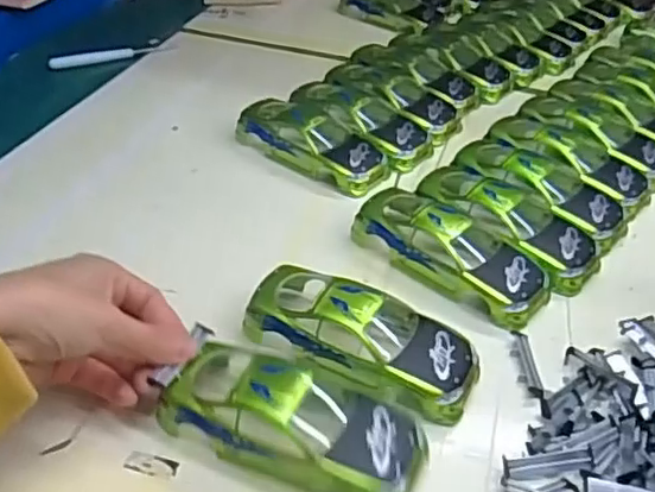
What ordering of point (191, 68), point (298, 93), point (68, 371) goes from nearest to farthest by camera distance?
point (68, 371), point (298, 93), point (191, 68)

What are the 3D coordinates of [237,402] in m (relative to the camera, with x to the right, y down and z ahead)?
(-0.041, 0.071, 0.328)

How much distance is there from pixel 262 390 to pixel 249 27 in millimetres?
544

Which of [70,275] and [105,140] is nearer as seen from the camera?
[70,275]

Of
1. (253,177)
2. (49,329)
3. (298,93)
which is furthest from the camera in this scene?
(298,93)

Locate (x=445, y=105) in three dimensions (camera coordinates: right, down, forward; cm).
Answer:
(10.1, -12.1, 60.7)

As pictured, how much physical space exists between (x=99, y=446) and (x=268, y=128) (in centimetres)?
28.5

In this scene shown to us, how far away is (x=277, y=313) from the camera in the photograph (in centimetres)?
38.6

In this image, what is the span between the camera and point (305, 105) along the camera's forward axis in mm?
571

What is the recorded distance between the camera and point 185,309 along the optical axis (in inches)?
16.49

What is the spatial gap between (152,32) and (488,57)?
348mm

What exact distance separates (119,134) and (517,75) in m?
0.376

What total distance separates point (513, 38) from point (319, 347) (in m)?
0.476

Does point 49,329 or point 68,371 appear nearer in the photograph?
point 49,329

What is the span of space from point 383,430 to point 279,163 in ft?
0.887

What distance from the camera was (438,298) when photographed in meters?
0.440

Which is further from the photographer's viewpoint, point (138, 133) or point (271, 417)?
point (138, 133)

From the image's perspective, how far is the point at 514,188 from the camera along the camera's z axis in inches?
18.90

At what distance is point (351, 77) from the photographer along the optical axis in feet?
2.083

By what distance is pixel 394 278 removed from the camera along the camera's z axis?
1.490 feet

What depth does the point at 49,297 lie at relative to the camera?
0.311m

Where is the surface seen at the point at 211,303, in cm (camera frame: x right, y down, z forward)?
(-7.0, 3.4, 42.7)

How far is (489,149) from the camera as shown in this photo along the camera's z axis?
0.546 metres
